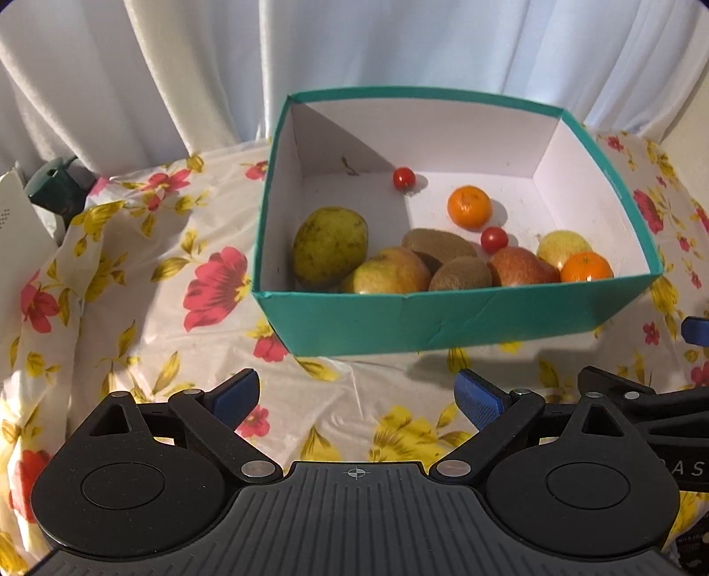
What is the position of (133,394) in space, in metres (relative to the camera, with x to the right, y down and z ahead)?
(-0.203, 0.094, 0.244)

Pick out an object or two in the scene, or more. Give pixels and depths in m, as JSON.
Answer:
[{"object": "flowered cloth", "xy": [167, 319], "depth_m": 0.279}, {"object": "white curtain", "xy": [133, 65], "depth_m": 0.256}, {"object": "green pear", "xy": [329, 246], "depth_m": 0.245}, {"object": "teal box", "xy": [443, 317], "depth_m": 0.191}]

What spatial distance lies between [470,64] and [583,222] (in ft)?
0.789

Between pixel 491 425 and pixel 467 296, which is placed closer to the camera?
pixel 491 425

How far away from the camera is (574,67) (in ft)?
1.000

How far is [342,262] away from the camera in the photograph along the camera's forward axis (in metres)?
0.251

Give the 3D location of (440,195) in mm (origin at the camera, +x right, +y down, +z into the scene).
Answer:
(92, -104, 338)

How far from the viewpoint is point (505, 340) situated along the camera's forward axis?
251 mm

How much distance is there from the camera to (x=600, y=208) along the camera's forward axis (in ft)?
0.799

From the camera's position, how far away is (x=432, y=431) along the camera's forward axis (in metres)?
0.232

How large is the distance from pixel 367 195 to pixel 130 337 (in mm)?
284

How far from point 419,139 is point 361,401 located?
10.21 inches

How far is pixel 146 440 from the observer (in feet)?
0.201

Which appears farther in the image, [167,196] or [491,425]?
[167,196]

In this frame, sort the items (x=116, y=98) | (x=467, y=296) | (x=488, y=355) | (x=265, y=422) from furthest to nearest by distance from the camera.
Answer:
(x=116, y=98) → (x=488, y=355) → (x=265, y=422) → (x=467, y=296)

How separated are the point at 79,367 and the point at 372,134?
0.394 meters

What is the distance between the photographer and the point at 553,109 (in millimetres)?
261

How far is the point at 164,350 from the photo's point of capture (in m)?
0.264
